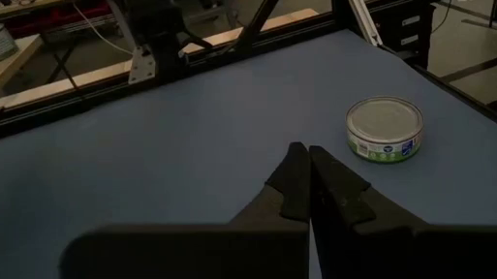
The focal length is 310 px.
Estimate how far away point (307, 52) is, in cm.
60.1
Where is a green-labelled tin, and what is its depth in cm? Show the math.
Location: (385, 118)
Edges: (348, 129), (421, 129)
Apparent size = 421 - 348 = 73 px
Real size ≈ 7.7 cm
Distance = focal length * real size / apparent size = 310 * 7.7 / 73 = 32.7 cm
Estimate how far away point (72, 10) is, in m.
3.18
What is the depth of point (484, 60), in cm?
206.7
